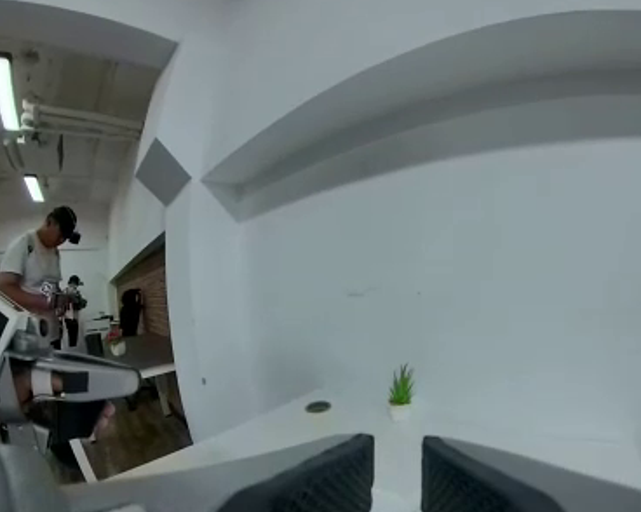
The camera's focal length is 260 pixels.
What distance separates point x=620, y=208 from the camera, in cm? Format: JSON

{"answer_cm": 26.5}

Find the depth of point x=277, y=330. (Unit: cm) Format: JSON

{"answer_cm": 89.8}

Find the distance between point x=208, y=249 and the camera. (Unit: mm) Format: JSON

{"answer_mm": 1026}

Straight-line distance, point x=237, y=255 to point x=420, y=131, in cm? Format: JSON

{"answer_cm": 81.6}

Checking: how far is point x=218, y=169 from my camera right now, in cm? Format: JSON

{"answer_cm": 95.9}

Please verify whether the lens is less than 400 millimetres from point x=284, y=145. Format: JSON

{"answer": false}

